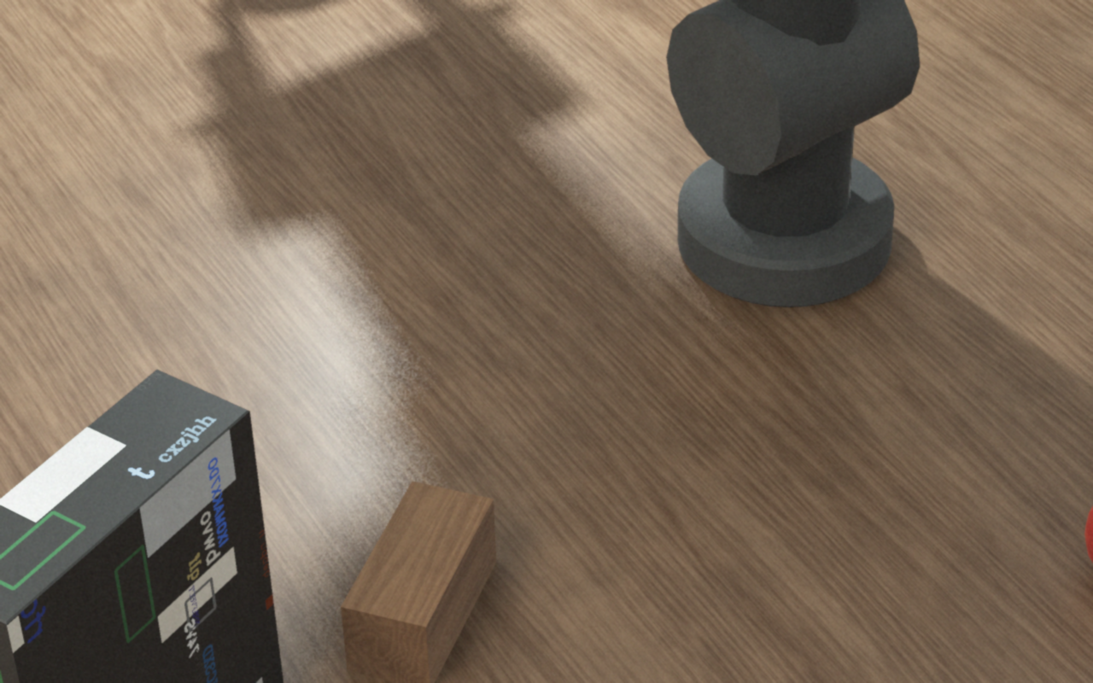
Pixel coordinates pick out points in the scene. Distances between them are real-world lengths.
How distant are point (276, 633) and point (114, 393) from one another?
0.276m

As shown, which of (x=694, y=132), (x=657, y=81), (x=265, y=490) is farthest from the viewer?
(x=657, y=81)

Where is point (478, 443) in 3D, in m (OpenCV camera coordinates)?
(-0.038, 0.058, 1.452)

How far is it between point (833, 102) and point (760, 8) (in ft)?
0.229

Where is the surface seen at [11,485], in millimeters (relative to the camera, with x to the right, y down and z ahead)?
(-298, 80, 1433)

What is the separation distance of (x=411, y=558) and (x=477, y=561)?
4.4cm

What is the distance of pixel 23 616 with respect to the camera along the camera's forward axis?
108.5 cm

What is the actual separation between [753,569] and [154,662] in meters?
0.346

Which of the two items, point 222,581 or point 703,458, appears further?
point 703,458

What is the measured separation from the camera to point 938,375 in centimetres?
149.0

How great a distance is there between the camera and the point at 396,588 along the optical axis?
1.299 meters

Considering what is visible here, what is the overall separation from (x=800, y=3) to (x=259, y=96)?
445 mm

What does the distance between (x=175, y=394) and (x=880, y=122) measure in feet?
2.155

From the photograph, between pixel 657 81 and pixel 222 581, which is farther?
pixel 657 81

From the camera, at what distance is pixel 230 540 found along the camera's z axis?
1204mm

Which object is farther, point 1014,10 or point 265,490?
point 1014,10

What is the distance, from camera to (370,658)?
51.46 inches

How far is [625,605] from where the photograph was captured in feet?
4.432

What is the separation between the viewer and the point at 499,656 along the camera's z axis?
1.324 metres

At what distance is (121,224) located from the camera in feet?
5.313

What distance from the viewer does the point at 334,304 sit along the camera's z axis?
1553 millimetres

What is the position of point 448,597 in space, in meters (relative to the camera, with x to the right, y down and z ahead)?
(-0.050, 0.130, 1.305)

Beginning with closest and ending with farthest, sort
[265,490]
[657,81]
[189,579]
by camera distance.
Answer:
1. [189,579]
2. [265,490]
3. [657,81]
